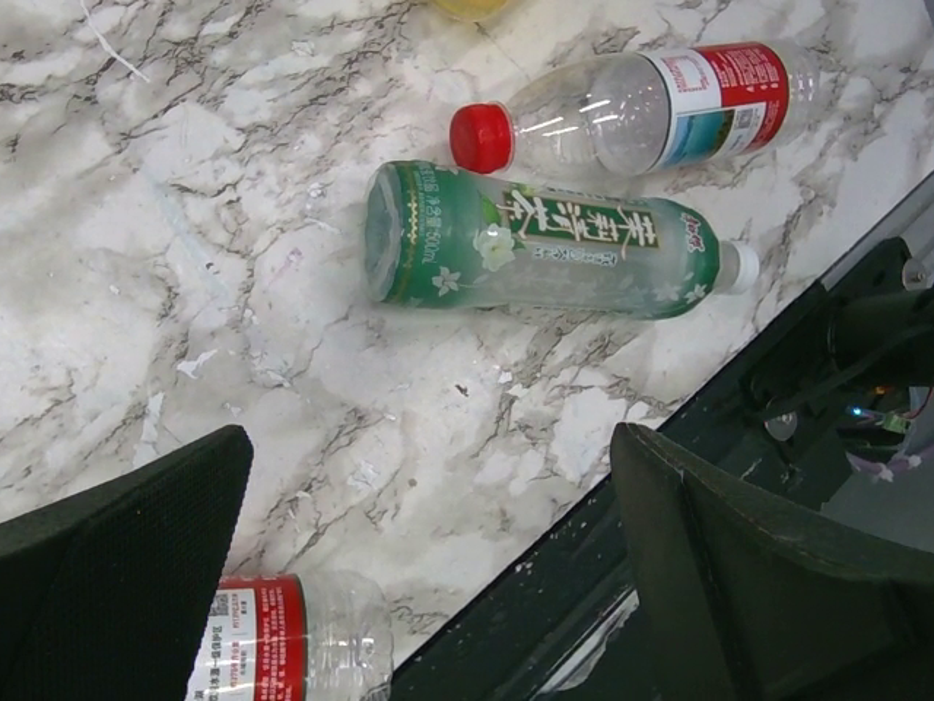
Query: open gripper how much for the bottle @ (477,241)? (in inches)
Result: 2.1 inches
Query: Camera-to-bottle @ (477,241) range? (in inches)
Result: 10.4 inches
